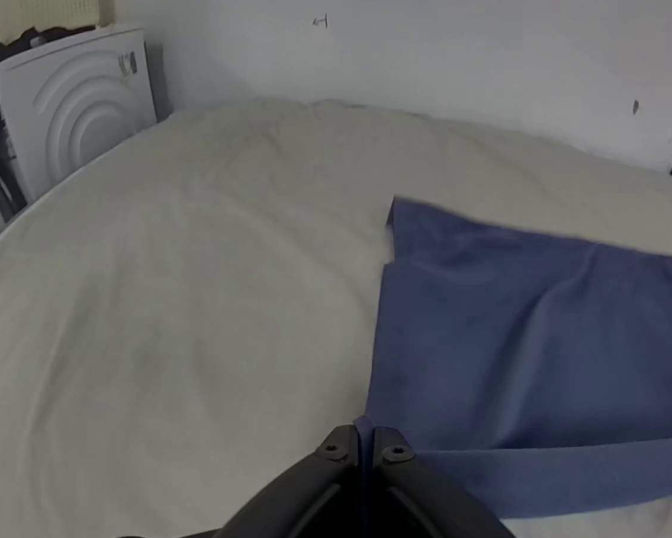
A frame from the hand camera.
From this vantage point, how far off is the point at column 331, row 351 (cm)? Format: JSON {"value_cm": 26.0}
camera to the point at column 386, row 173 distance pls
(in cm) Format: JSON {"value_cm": 51.1}
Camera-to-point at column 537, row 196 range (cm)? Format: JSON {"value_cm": 46.9}
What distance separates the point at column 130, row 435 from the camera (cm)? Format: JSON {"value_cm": 20.3}
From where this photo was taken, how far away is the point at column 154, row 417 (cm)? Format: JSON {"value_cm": 21.6}
